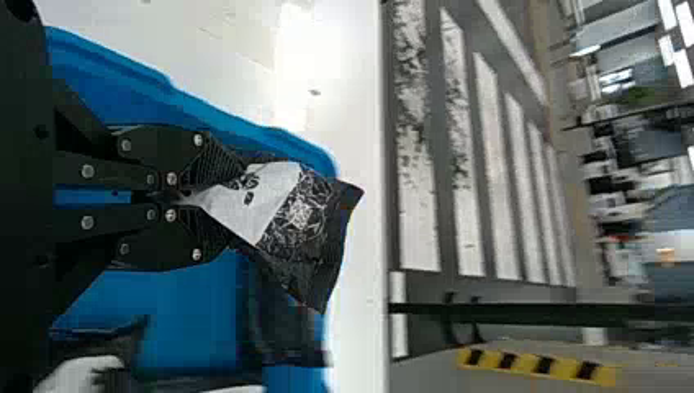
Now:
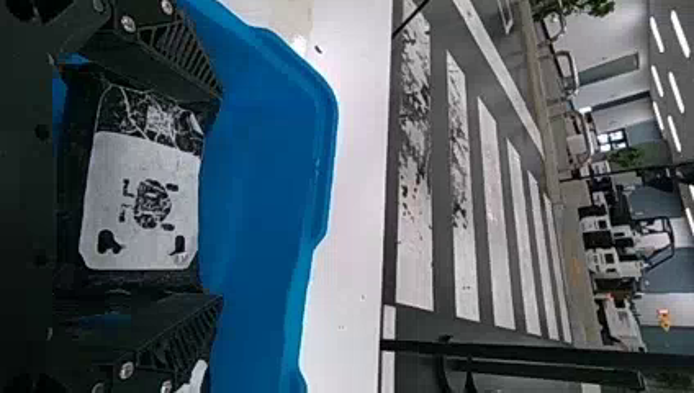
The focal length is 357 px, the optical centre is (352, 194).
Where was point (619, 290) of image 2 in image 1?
[623, 232]
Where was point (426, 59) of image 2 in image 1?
[420, 20]
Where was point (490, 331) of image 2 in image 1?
[493, 284]
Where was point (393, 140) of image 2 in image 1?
[388, 112]
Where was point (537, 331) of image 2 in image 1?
[540, 279]
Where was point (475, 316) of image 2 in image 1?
[478, 272]
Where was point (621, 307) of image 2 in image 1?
[623, 248]
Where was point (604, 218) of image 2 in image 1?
[607, 163]
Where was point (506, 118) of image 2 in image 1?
[506, 70]
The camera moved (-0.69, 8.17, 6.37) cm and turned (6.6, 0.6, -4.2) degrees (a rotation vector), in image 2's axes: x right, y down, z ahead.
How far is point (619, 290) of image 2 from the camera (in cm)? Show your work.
In image 1: (623, 232)
Lens distortion: small
Without the rotation = (623, 232) rotated by (-6.6, -0.6, 4.2) degrees = (618, 294)
Disparity in y = 294 − 290 = 4 px, too small to triangulate
Depth ≈ 760.9 cm
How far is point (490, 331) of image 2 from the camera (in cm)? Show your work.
In image 1: (493, 284)
Lens distortion: small
Without the rotation = (493, 284) rotated by (-6.6, -0.6, 4.2) degrees = (485, 339)
Disparity in y = 339 − 331 = 8 px, too small to triangulate
Depth ≈ 267.6 cm
